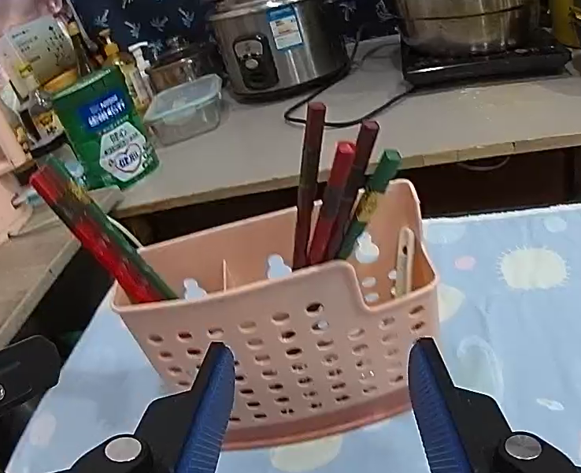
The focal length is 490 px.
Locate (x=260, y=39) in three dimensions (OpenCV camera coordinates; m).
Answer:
(-0.056, -0.349, 0.821)

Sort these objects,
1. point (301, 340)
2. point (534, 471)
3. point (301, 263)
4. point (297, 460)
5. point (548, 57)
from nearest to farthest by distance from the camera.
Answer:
point (534, 471) → point (301, 263) → point (301, 340) → point (297, 460) → point (548, 57)

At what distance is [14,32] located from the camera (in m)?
0.976

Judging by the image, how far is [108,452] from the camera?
0.246 ft

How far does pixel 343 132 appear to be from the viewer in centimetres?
69.5

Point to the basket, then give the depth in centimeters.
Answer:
(286, 327), 26.8 centimeters

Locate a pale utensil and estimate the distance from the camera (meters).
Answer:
(404,260), 0.313 meters

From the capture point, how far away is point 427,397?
100mm

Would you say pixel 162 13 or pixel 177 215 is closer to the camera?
pixel 177 215

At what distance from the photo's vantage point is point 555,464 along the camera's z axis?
0.065m

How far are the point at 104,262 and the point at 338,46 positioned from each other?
0.749m

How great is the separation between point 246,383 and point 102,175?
22.01 inches

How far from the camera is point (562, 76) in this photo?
2.210 feet

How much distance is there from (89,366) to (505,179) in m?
0.610

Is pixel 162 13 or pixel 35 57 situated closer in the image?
pixel 35 57

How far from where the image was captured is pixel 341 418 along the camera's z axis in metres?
0.318

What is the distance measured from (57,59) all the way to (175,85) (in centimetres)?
36.0

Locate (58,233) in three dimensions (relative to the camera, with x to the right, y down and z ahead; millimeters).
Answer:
(-329, -4, 637)

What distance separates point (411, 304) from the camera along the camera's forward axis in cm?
27.4
